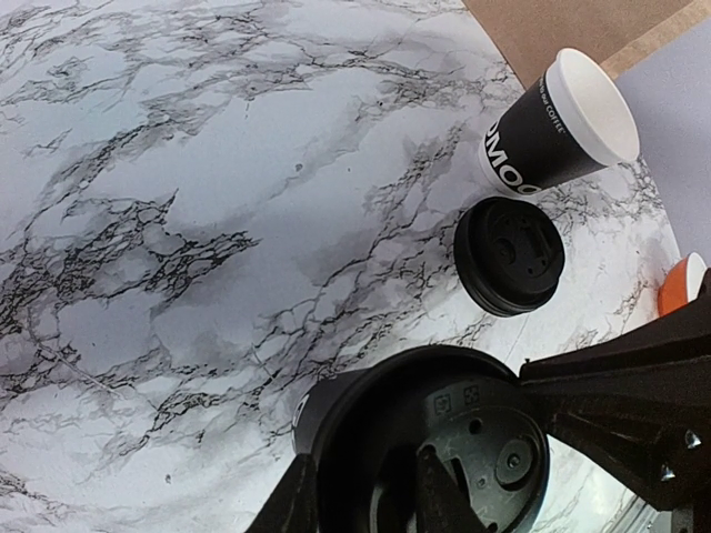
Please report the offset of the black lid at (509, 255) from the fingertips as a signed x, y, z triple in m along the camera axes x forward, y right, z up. [0.151, 0.100, 0.065]
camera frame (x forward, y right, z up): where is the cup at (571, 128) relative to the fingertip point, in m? [0.103, 0.129, 0.143]
